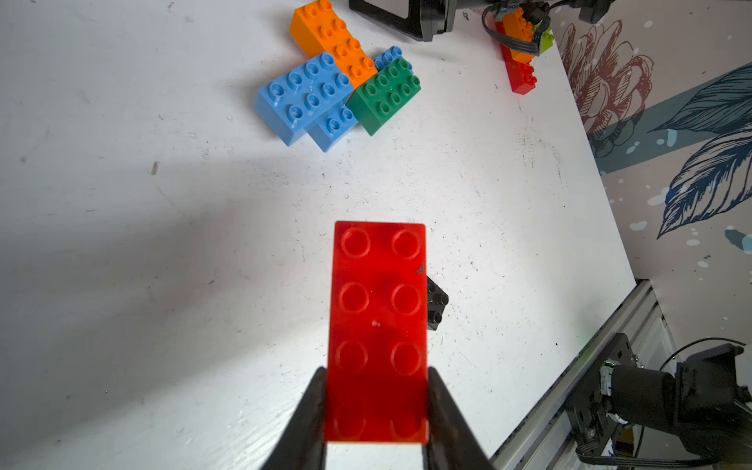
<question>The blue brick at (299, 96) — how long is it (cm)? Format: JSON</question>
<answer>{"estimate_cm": 6.9}</answer>
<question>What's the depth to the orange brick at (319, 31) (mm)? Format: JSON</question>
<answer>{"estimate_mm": 209}</answer>
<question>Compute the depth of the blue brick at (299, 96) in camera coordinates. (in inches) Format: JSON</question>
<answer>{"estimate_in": 7.3}</answer>
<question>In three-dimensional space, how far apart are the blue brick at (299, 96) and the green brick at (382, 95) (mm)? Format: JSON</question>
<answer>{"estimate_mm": 73}</answer>
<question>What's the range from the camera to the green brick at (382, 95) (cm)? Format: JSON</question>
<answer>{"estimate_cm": 22.2}</answer>
